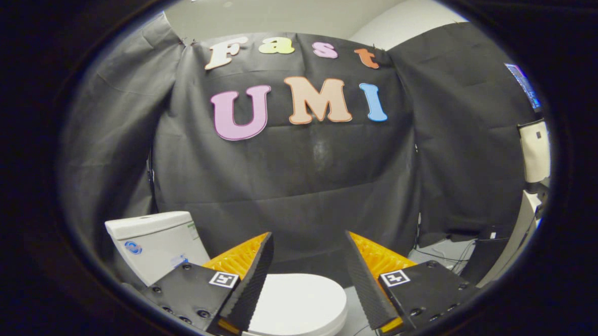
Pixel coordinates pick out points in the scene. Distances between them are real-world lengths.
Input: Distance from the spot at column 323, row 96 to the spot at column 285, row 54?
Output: 41.3 centimeters or so.
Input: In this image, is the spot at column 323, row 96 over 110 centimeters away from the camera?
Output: no
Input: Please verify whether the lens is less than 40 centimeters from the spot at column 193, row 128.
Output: no
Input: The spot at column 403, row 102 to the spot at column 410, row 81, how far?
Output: About 33.6 centimeters.
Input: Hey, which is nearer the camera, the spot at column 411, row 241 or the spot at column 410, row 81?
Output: The spot at column 411, row 241 is in front.
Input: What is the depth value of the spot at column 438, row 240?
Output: Estimated at 77.0 centimeters.
